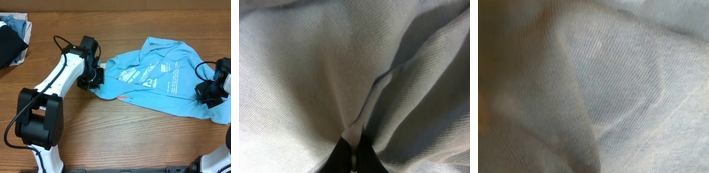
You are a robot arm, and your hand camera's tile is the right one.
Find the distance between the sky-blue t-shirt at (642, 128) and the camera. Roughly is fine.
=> 0.15 meters
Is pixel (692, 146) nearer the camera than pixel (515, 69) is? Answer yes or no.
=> no
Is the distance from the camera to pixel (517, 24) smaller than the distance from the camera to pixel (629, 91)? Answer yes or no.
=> yes
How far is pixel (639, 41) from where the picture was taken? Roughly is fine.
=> 0.13 meters
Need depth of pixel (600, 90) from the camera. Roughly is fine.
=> 0.13 meters
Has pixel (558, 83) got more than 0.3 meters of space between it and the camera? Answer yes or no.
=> no
